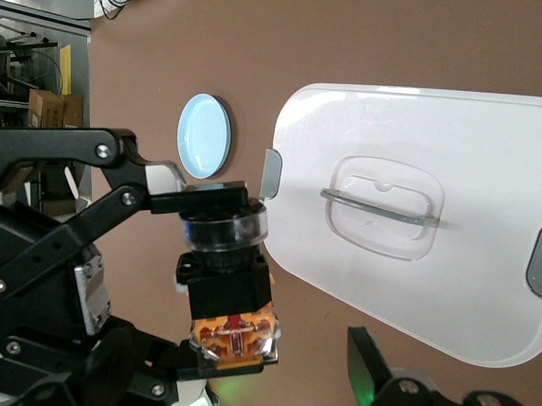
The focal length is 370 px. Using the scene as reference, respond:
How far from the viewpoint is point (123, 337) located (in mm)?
140

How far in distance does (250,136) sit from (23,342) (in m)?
0.611

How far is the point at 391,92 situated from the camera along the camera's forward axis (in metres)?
0.364

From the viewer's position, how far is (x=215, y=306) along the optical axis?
127 mm

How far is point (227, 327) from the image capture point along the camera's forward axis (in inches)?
5.05

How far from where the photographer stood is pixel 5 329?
0.453ft

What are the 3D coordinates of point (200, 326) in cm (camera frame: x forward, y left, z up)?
(13.0, 2.5, -4.4)

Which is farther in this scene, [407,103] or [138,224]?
[138,224]

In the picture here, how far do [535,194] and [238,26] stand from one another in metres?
0.614

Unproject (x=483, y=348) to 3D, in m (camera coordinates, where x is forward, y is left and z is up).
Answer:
(0.326, -0.188, -0.129)

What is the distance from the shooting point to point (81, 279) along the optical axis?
0.132 meters

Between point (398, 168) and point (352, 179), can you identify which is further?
point (352, 179)

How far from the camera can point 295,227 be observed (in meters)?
0.458

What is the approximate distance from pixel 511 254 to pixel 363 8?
0.409 metres

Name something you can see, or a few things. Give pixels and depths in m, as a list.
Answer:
- tiny black-and-orange push-button switch (227, 285): 0.123 m

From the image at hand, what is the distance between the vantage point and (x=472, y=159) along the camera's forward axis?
319 mm

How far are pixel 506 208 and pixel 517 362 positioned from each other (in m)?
0.133

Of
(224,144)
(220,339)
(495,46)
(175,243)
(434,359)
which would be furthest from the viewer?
(175,243)
